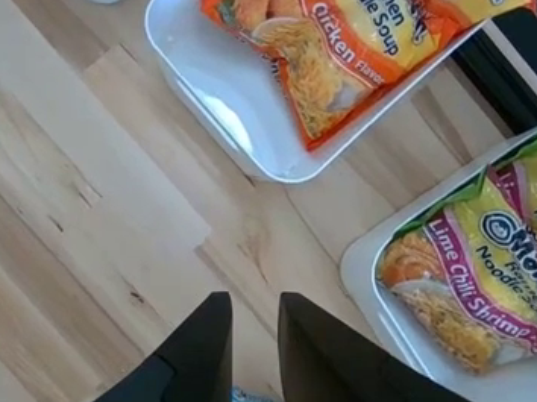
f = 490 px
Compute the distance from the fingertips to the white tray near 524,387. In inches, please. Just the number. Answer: 11.7
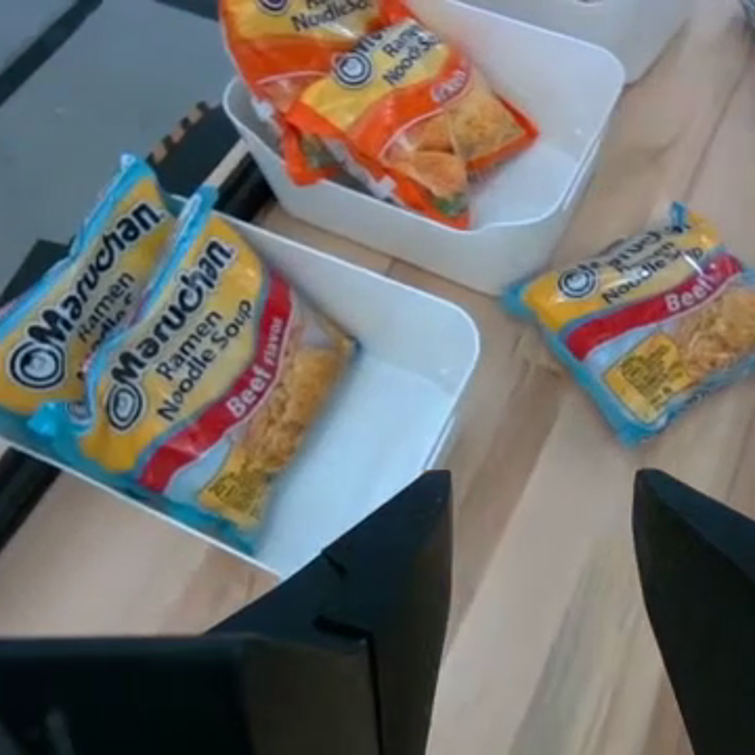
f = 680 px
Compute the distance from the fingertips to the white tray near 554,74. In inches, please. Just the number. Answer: 14.5
